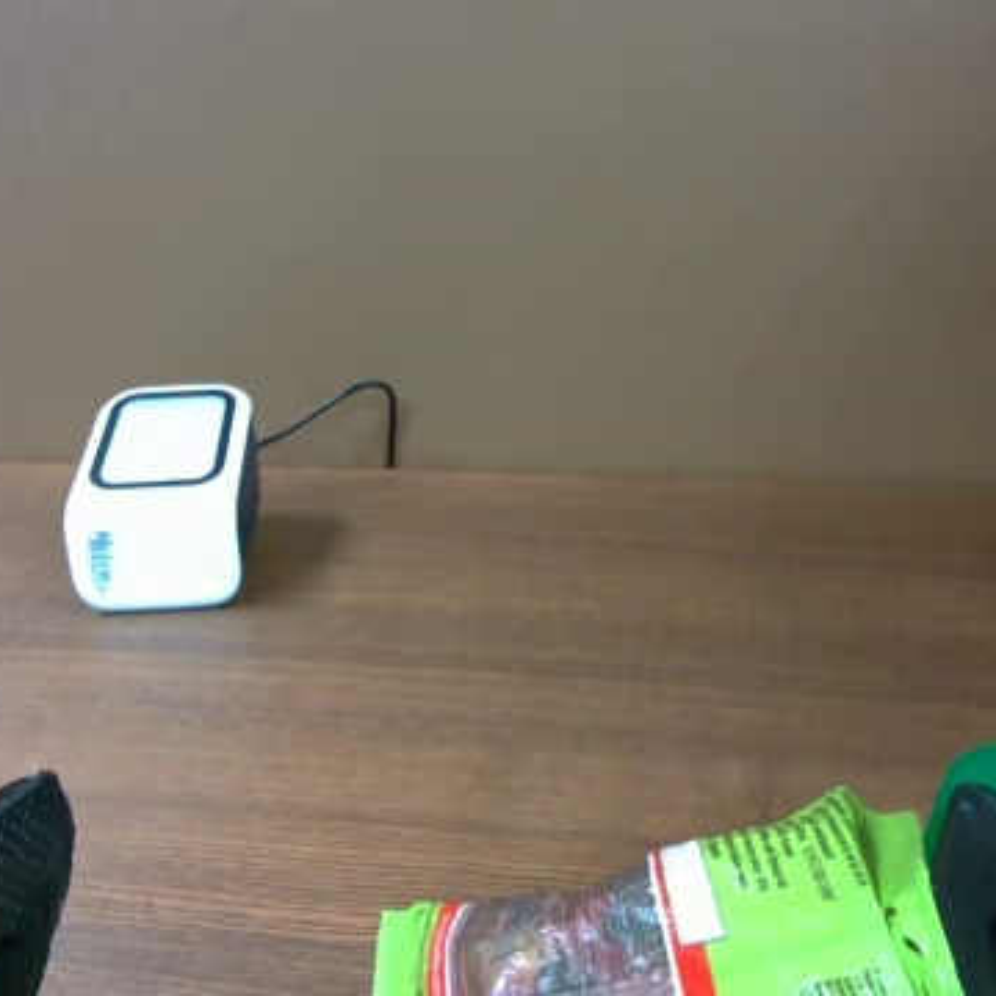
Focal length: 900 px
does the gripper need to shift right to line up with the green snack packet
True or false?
true
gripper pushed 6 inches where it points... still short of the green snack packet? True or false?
false
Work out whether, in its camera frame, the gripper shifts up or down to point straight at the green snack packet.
down
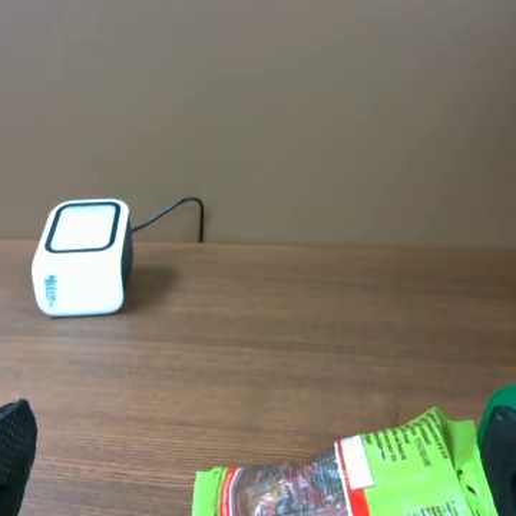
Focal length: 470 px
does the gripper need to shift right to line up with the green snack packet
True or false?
true
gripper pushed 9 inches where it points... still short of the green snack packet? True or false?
false
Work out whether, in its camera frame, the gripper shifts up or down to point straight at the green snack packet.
down
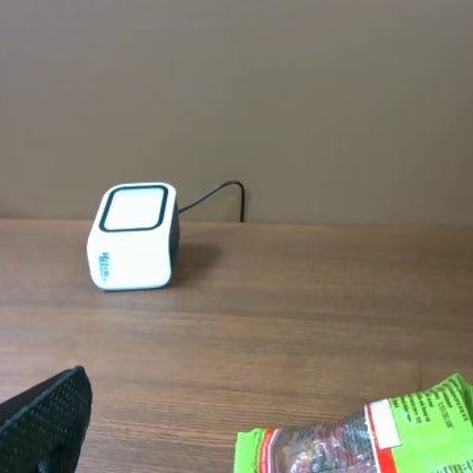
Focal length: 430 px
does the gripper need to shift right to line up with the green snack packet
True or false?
true
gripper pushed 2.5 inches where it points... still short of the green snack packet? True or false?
true
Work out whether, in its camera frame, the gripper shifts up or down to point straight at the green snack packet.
down
